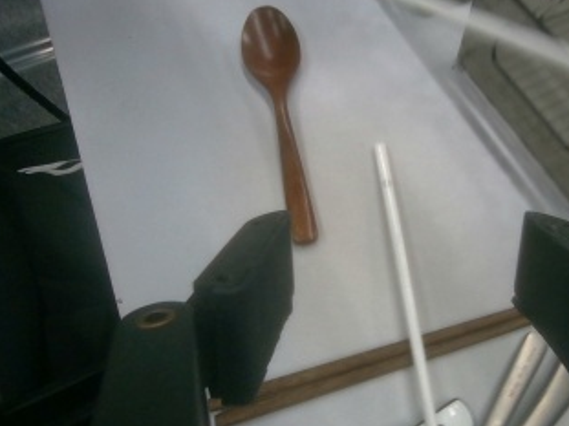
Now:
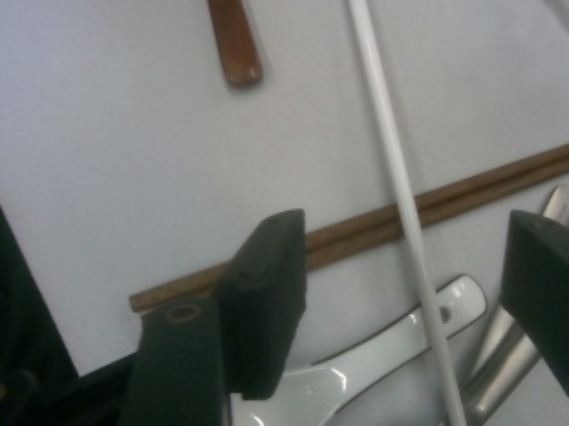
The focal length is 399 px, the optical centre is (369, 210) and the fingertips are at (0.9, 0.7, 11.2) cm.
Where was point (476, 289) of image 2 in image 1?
[466, 411]
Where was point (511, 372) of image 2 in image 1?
out of view
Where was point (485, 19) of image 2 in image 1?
[478, 203]
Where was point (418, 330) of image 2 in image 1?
out of view
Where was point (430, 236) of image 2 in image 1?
[433, 366]
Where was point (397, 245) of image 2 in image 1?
[408, 372]
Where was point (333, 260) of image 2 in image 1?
[361, 380]
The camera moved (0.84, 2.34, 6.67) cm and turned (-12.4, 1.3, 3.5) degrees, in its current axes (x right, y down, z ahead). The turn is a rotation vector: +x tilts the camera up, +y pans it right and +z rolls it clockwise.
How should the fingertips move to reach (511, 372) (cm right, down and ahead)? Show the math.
Match in image 1: out of view, so can't triangulate
Estimated depth ≈ 14.5 cm
Right of the camera = (x - centre x) · depth / focal length = (511 - 369) · 14.5 / 399 = 5.2 cm
Down from the camera = (y - centre y) · depth / focal length = (372 - 210) · 14.5 / 399 = 5.9 cm
From the fingertips = (right, down, depth) - fingertips = (5.2, 5.9, 14.5) - (0.9, 0.7, 11.2) = (4.3, 5.2, 3.3) cm
Between the fingers? no
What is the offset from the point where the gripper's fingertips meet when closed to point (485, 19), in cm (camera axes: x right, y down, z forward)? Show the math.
Match in image 1: (478, 203)
Lens distortion: small
Corrected for the turn = (478, 203) rotated by (12.4, -1.3, -3.5) degrees = (468, 109)
Disparity in y = 109 - 19 = 90 px
Pixels from centre = 109 - 210 = -101 px
Depth = (focal length · move down - pixels from centre · move ahead) / disparity = (399 · 2.34 - (-101) · 6.67) / 90 = (933.66 - (-673.67)) / 90 = 1607.33 / 90 = 17.9 cm
Right of the camera ≈ 5.3 cm
Down from the camera ≈ -8.7 cm
From the fingertips = (right, down, depth) - fingertips = (5.3, -8.7, 17.9) - (0.9, 0.7, 11.2) = (4.4, -9.4, 6.7) cm
Between the fingers? no
